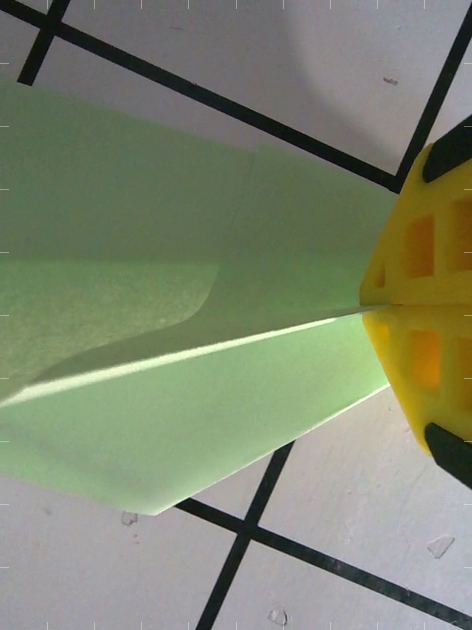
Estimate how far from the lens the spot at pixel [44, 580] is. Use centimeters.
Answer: 10.0
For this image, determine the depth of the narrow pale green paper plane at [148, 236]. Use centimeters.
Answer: 9.8
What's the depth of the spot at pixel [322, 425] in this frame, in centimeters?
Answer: 10.3
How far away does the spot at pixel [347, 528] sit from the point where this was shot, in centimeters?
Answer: 10.4
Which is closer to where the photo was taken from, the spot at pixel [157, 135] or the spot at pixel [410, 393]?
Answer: spot at pixel [410, 393]
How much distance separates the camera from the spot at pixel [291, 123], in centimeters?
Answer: 10.2
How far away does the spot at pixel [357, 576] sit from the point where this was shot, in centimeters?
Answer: 10.4
